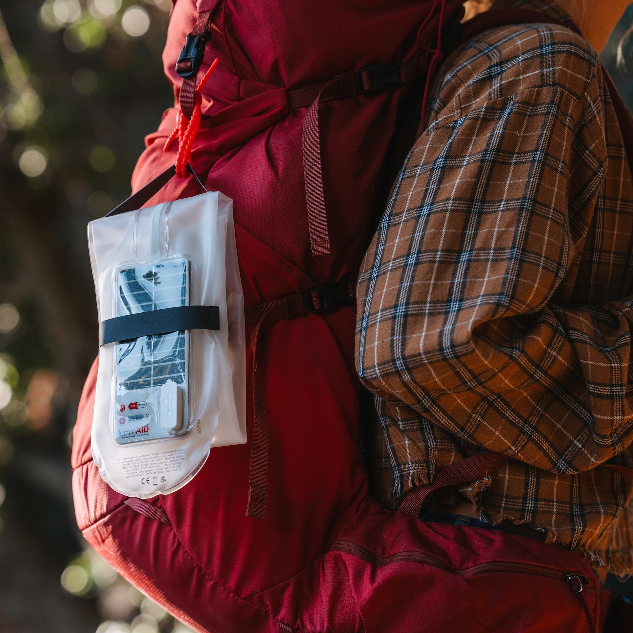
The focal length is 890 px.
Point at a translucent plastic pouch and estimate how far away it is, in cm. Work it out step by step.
Position in the image: (166, 344)
Endpoints: (156, 493), (174, 202)
Apparent size = sqrt((174 - 156)**2 + (493 - 202)**2) = 292 px
True size ~ 25.8 cm
Depth = focal length * true size / apparent size = 890 * 25.8 / 292 = 78.6 cm
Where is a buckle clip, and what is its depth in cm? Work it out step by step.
Position in the image: (328, 297)
Endpoints: (305, 302), (349, 292)
Apparent size = sqrt((349 - 305)**2 + (302 - 292)**2) = 45 px
True size ~ 4.3 cm
Depth = focal length * true size / apparent size = 890 * 4.3 / 45 = 85.0 cm
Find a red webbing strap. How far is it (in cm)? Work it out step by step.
Position in the image: (259, 421)
Endpoints: (254, 516), (269, 302)
Apparent size = sqrt((269 - 254)**2 + (516 - 302)**2) = 215 px
True size ~ 19.6 cm
Depth = focal length * true size / apparent size = 890 * 19.6 / 215 = 81.1 cm
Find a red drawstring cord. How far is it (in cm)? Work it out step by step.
Position in the image: (188, 128)
Endpoints: (177, 174), (216, 58)
Apparent size = sqrt((216 - 177)**2 + (174 - 58)**2) = 122 px
True size ~ 11.8 cm
Depth = focal length * true size / apparent size = 890 * 11.8 / 122 = 86.1 cm
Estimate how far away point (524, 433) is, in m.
0.800
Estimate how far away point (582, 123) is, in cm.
79.9
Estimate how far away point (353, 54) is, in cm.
84.7
